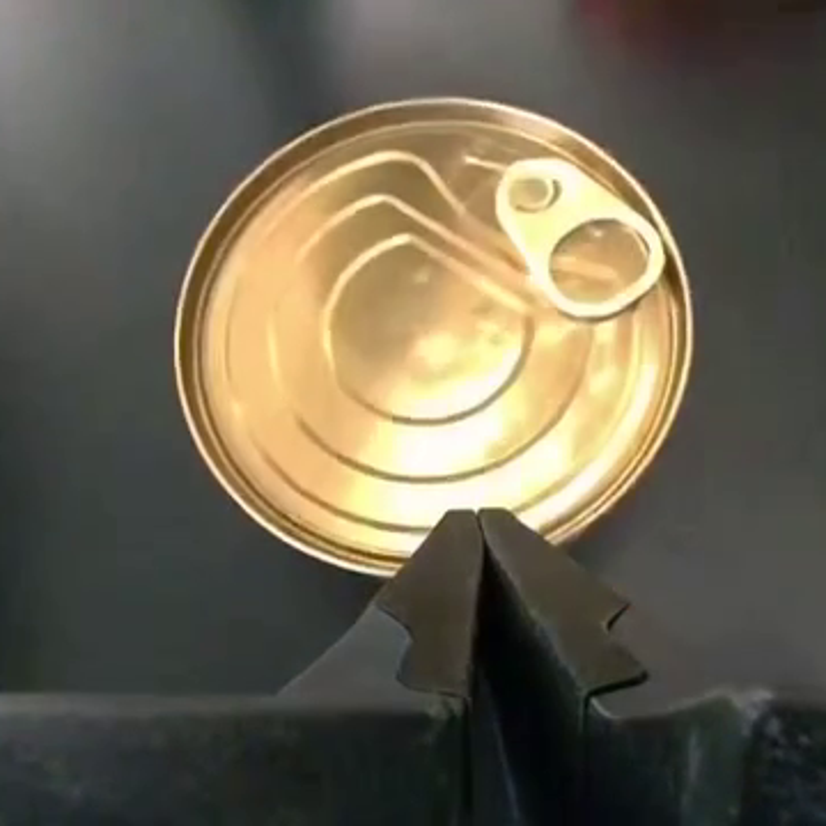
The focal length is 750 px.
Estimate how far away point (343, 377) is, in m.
0.11
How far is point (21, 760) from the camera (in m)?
0.03
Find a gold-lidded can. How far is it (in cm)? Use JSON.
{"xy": [434, 326], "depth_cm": 11.1}
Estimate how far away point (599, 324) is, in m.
0.11
